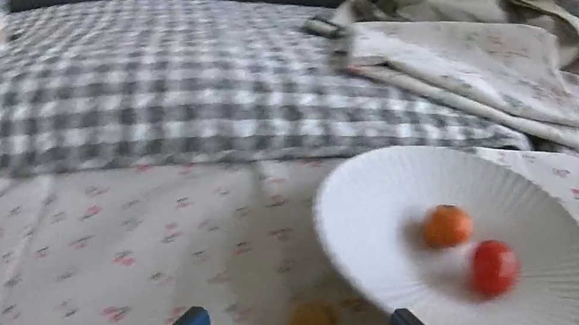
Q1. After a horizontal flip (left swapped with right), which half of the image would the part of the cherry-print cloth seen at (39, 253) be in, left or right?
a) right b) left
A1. a

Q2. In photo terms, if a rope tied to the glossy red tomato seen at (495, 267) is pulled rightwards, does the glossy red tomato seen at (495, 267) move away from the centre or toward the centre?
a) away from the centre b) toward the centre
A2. a

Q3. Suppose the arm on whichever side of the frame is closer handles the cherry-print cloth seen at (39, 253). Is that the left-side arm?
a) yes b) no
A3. a

